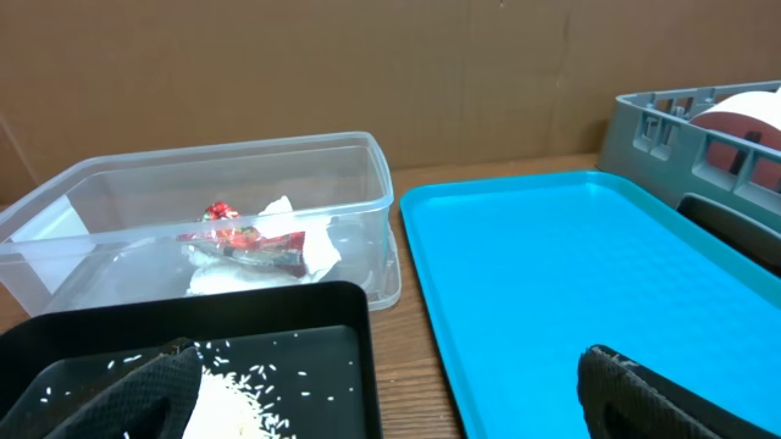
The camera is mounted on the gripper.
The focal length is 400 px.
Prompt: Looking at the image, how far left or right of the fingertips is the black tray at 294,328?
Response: left by 8.1 cm

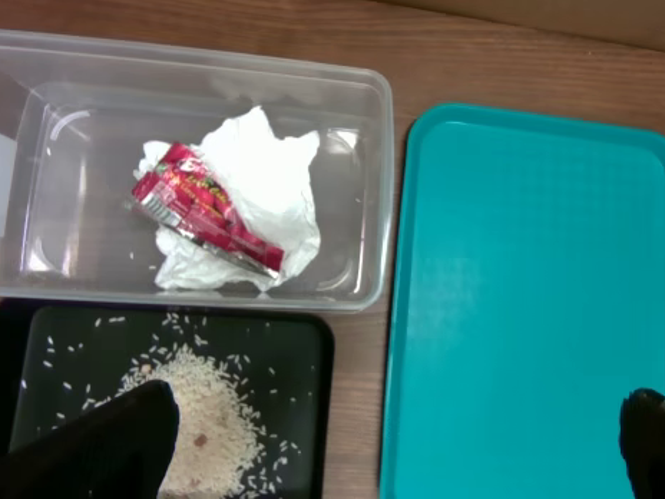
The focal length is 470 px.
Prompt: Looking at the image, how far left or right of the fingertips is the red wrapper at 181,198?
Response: left by 17.9 cm

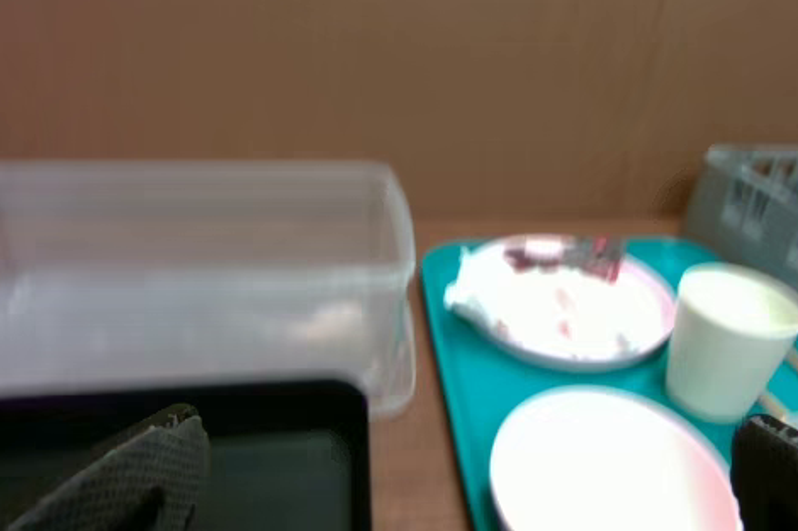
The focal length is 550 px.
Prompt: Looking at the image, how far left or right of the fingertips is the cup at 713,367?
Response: right by 15.4 cm

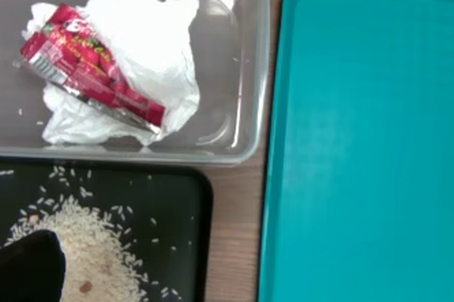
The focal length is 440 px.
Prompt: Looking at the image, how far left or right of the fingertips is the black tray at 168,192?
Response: left by 10.3 cm

